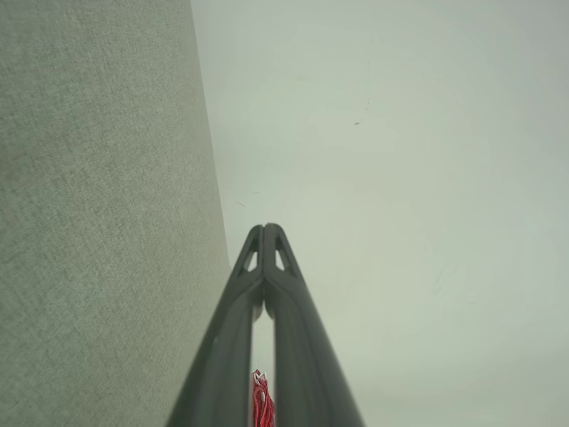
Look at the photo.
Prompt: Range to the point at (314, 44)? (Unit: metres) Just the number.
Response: 0.408

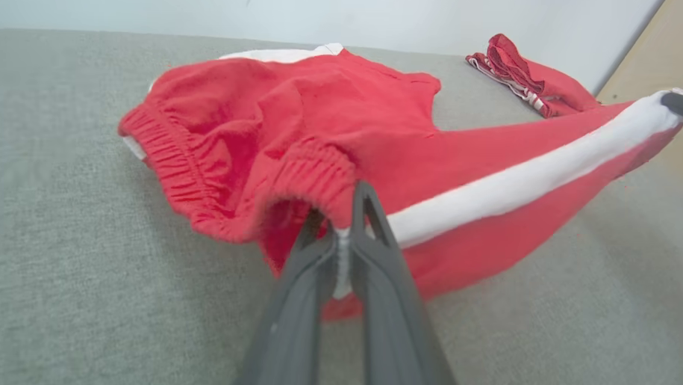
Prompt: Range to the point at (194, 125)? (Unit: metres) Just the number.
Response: 0.195

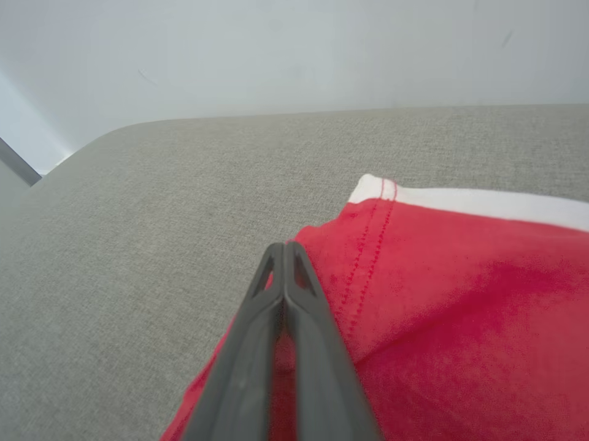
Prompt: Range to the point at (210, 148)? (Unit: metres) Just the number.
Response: 0.276

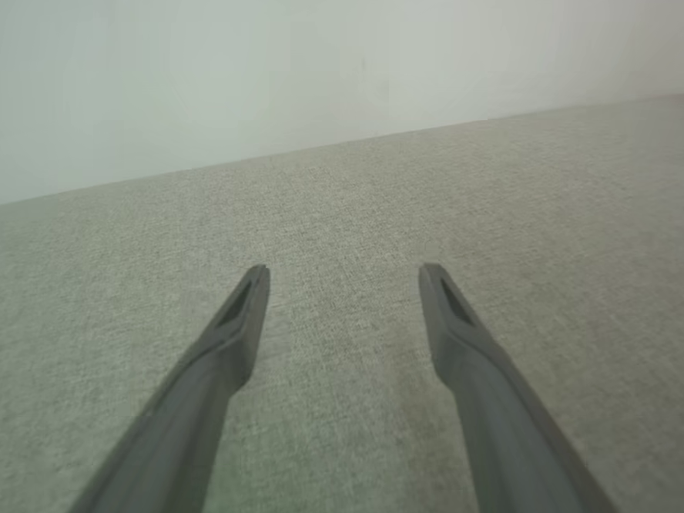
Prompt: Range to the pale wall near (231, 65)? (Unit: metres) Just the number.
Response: 0.405

